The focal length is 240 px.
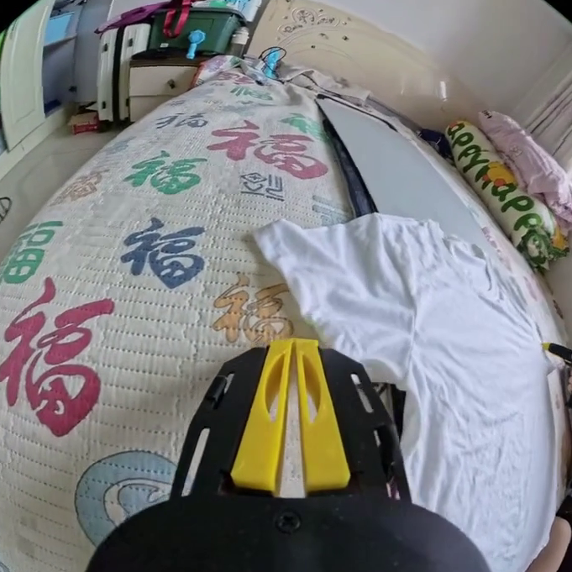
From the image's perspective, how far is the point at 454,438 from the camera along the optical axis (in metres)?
0.264

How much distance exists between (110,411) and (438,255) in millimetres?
704

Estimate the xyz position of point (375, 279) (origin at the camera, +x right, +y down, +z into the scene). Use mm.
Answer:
(158, -16, 405)

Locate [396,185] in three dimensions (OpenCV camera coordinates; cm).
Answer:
(36.1, -35.4, 72.4)

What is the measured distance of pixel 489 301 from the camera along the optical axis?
0.519m

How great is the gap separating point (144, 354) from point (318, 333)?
225 millimetres

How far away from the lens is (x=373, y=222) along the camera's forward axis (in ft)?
1.641

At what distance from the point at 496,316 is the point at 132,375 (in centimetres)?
81.8

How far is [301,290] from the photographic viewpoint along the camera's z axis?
34.4 cm

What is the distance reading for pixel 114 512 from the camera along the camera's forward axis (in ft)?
0.430

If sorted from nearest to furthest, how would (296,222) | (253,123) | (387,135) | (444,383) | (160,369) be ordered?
(160,369), (444,383), (296,222), (253,123), (387,135)

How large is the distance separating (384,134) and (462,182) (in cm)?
95.1

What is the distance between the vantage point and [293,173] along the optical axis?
1.862ft

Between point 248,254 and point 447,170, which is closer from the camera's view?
point 248,254

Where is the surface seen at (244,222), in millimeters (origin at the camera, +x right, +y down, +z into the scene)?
(-74, -114, 414)

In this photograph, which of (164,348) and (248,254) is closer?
(164,348)

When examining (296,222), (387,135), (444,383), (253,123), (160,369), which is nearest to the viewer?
(160,369)

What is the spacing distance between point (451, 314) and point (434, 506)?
0.366 metres

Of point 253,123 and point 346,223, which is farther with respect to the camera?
point 253,123

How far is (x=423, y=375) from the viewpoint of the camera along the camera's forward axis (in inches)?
12.06

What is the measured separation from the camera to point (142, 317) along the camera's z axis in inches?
10.64

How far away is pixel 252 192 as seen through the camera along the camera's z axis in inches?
18.60

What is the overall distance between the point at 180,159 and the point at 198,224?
249 millimetres
